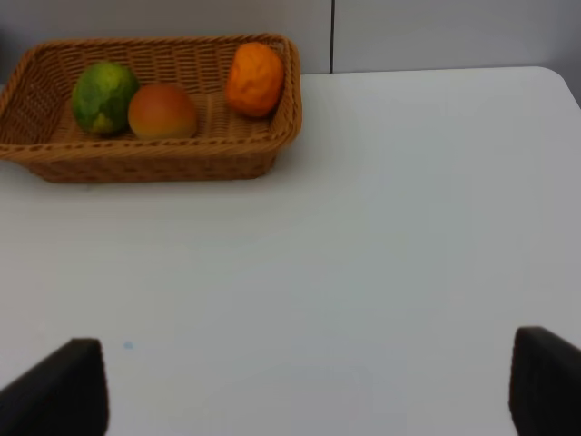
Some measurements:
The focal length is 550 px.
Prompt: gripper has to go left to reach the light orange-brown wicker basket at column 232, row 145?
Response: yes

Prompt: I need the approach-axis distance from the fingertips to the light orange-brown wicker basket. Report lengths in metres.
Response: 0.37

